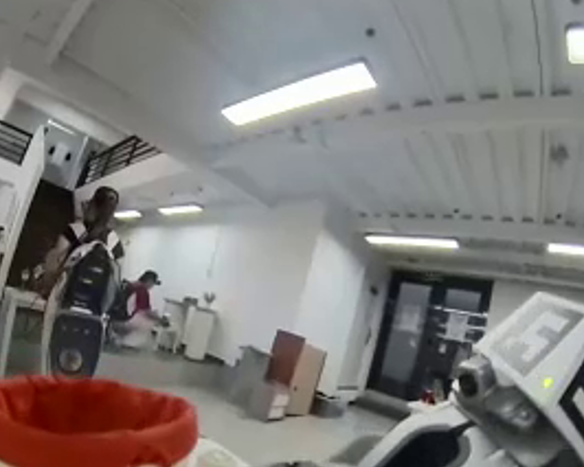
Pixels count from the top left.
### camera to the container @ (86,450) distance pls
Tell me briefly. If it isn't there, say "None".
Around 0.15 meters.

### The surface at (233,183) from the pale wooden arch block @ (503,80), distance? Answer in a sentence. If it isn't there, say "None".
None

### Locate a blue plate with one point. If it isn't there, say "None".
None

